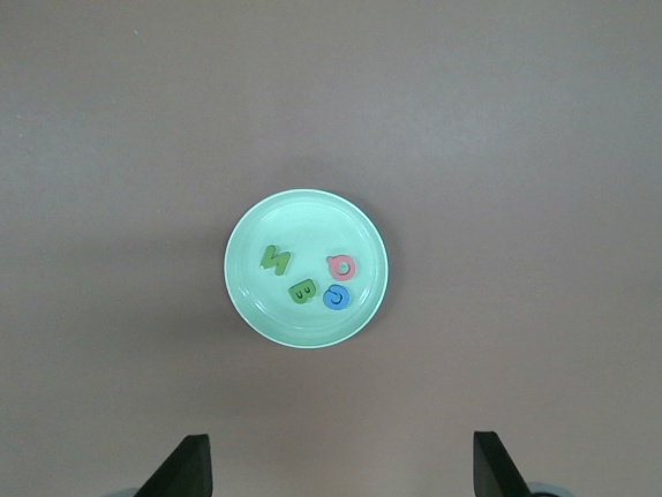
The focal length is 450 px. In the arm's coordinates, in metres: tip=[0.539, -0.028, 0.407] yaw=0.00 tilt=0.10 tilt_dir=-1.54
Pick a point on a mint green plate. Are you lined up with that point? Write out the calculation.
Mint green plate: at (303, 299)
Going straight down, the gripper lands at: (358, 257)
Error right in the picture ≈ -0.070 m
Error up in the picture ≈ -0.052 m
Picture right, in the arm's axes = (cos(yaw), sin(yaw)) = (cos(0.00), sin(0.00)) = (1.000, 0.000)
Picture up, in the arm's axes = (-sin(yaw), cos(yaw)) = (0.000, 1.000)
Move = error right * picture right + error up * picture up = -0.070 * (1.000, 0.000) + (-0.052) * (0.000, 1.000) = (-0.070, -0.052) m
Goal = tip + move = (0.539, -0.028) + (-0.070, -0.052) = (0.469, -0.080) m
Distance to move = sqrt((-0.070)^2 + (-0.052)^2) = 0.087 m
Lined up (within 0.02 m)? 0.087 >= 0.02, so no
